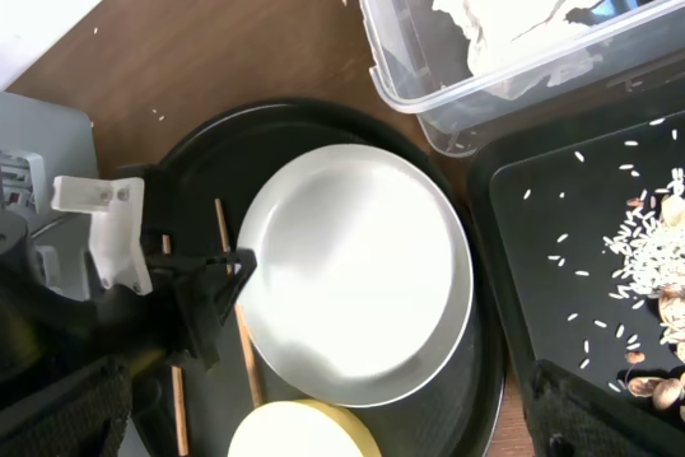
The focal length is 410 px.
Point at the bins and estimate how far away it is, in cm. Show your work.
Position in the image: (317, 427)
Opposite edges: (237, 428), (367, 428)
Span in pixels = 367 − 237 = 130 px
Real span ≈ 9.5 cm
Depth = focal length × real span / span in pixels = 410 × 9.5 / 130 = 30.0 cm
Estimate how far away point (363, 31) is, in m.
0.325
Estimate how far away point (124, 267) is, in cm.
24.3
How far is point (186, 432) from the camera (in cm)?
38.8
